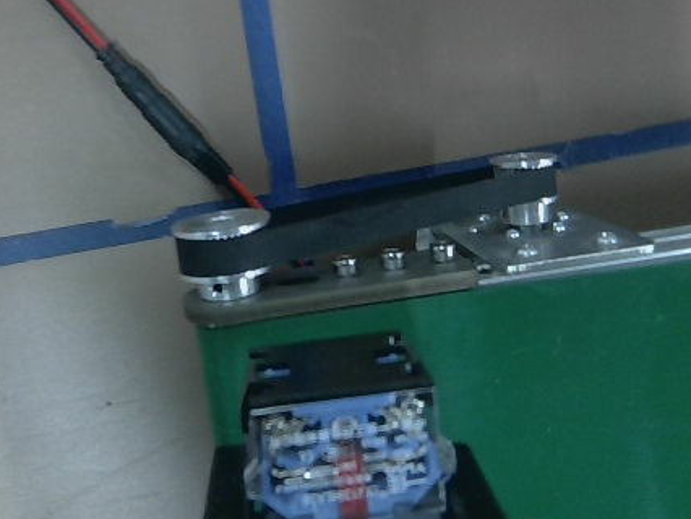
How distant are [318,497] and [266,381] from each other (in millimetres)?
24

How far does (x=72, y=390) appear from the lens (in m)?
0.276

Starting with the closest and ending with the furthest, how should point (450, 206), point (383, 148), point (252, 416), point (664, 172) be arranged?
point (252, 416) → point (450, 206) → point (383, 148) → point (664, 172)

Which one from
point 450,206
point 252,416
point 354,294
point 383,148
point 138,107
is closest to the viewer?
point 252,416

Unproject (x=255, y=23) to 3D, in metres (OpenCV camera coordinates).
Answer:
(-0.031, -0.081, 0.254)

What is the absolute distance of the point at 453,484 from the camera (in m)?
0.143

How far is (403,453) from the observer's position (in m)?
0.140

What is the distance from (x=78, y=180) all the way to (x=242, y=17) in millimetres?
81

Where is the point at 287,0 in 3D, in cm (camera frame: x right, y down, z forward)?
(-2.0, -8.9, 25.4)

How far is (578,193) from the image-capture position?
0.293 meters

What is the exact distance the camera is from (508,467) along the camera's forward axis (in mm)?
233

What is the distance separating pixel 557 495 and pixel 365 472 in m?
0.119

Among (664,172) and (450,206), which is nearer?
(450,206)

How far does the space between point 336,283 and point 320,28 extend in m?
0.099

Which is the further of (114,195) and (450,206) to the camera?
(114,195)

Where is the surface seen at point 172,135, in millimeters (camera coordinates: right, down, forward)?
(-59, -42, 251)

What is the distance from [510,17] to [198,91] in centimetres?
11.4

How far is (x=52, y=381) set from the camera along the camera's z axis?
0.897ft

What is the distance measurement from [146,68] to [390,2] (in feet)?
0.288

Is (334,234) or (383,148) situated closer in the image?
(334,234)

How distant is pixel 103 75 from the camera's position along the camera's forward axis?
0.815ft

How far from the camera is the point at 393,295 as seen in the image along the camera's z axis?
21.0 centimetres

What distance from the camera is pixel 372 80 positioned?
267mm
